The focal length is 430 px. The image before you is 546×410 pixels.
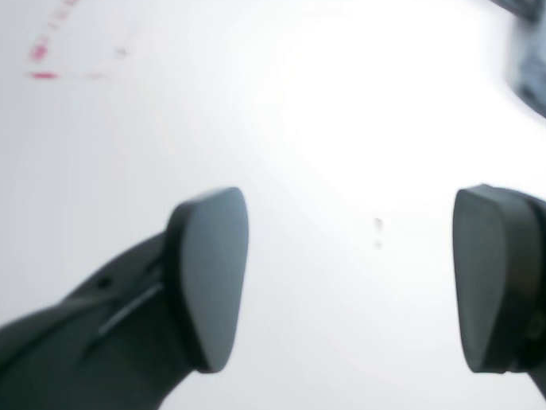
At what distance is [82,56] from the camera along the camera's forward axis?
46.7 centimetres

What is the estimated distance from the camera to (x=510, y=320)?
70 millimetres

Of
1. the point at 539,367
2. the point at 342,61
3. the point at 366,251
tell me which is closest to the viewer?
the point at 539,367

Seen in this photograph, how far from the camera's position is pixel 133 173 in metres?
0.348

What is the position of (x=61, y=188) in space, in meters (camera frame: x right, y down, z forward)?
(-0.149, -0.010, 0.352)

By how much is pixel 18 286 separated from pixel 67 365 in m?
0.261

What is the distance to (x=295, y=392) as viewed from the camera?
21.5 cm

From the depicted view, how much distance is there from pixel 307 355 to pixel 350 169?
13.8 centimetres

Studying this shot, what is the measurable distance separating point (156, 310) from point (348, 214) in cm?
21.1

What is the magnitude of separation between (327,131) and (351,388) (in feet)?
0.646

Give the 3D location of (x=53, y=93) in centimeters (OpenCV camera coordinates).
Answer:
(-18.7, -9.6, 43.4)

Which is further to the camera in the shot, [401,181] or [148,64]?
[148,64]

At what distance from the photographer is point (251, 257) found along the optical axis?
0.275m

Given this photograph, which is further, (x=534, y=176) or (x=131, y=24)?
(x=131, y=24)

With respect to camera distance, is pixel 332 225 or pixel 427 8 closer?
pixel 332 225

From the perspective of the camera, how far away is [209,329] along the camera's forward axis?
9.3 centimetres

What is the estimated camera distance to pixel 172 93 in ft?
1.329

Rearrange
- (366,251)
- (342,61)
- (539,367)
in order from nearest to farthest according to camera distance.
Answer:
1. (539,367)
2. (366,251)
3. (342,61)

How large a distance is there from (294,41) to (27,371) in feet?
1.343

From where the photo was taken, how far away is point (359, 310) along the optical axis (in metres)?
0.237

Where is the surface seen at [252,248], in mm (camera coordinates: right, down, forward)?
(-12, 28, 279)

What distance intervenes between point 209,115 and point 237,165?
0.221 feet

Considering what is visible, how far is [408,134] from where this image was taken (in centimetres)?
32.2
